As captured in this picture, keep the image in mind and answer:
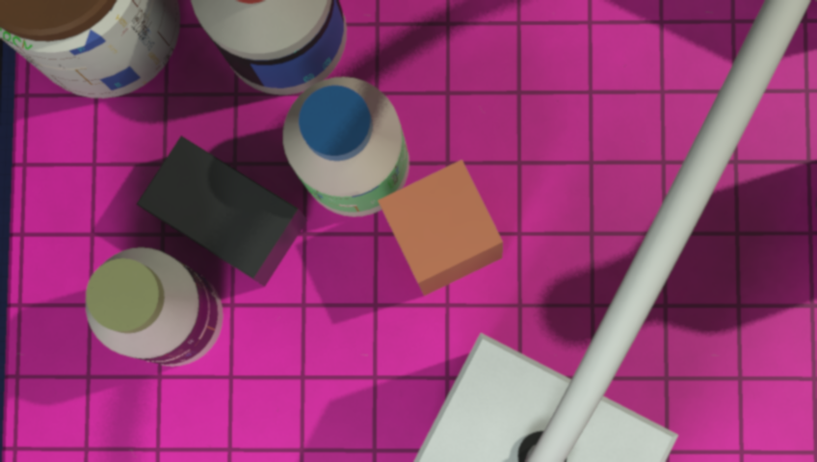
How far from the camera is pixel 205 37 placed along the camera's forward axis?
84.1cm

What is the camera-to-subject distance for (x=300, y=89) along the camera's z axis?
829 mm

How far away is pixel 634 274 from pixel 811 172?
0.329 m

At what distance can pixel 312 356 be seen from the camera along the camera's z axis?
0.819m

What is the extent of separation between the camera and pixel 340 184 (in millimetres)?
747

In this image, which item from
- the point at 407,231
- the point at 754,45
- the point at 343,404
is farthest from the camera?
the point at 343,404

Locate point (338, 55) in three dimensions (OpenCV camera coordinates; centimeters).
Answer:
(-3.3, -8.4, 82.8)

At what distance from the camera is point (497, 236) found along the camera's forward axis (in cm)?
75.8

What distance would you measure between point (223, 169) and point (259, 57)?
62 mm

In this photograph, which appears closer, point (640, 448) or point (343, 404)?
point (640, 448)

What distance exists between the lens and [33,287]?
83.0cm

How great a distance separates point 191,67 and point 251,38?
0.103 meters

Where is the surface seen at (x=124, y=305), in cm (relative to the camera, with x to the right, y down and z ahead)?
(-11.6, 3.1, 71.1)

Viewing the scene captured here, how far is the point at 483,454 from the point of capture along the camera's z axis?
702mm

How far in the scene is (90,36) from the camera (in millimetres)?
737

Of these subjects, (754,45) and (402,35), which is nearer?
(754,45)

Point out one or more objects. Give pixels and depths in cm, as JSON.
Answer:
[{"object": "bottle", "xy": [346, 145], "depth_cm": 72.1}]

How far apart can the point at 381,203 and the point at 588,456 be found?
14.7cm
